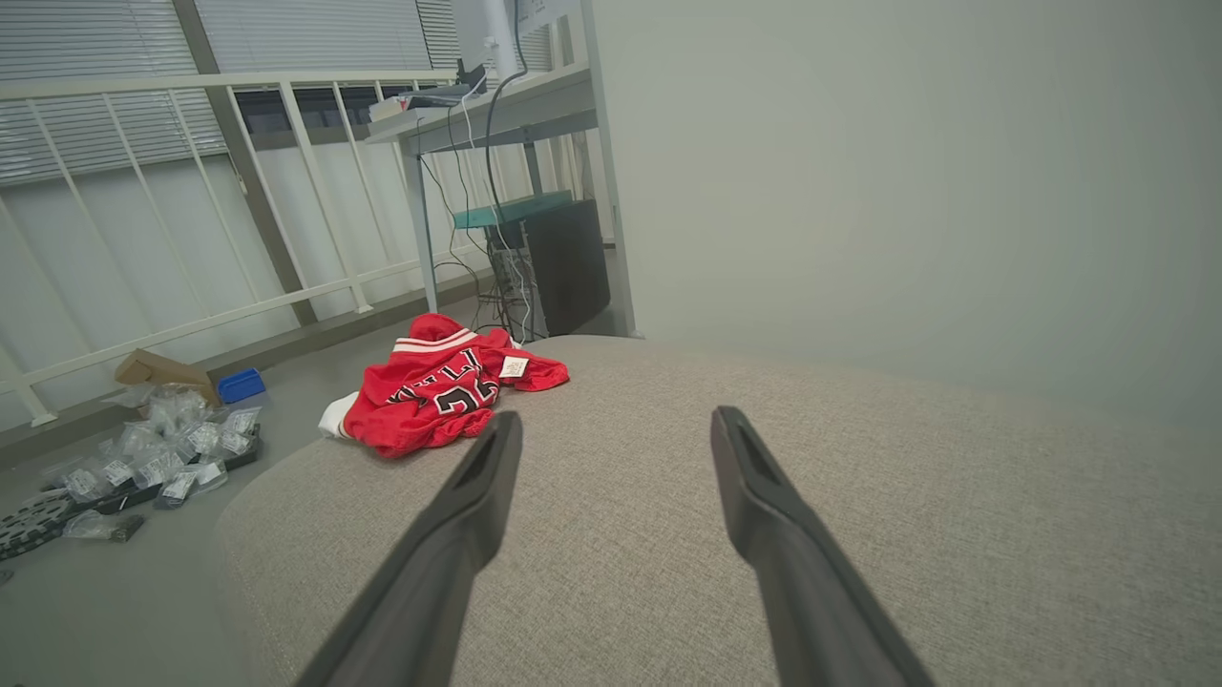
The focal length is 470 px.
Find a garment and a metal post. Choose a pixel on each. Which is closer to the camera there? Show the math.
Garment: pixel (422, 402), depth ≈ 45.1 cm
Metal post: pixel (332, 222), depth ≈ 216.4 cm
Comparison: 45.1 < 216.4
Answer: garment
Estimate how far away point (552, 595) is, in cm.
26.2
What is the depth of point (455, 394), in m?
0.45
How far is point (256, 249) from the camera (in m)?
2.05
